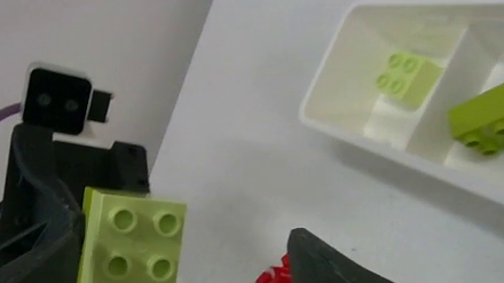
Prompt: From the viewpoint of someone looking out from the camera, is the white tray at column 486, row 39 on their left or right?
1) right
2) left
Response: 1)

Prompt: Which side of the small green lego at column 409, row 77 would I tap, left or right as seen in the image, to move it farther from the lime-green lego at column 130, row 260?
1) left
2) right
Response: 1)

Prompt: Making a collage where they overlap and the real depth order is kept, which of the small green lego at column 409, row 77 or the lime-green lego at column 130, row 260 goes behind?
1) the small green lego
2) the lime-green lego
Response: 1)

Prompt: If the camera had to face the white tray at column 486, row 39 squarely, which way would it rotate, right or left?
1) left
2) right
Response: 2)

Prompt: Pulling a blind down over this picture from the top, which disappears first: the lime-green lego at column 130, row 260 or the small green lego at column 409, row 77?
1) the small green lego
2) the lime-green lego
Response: 1)

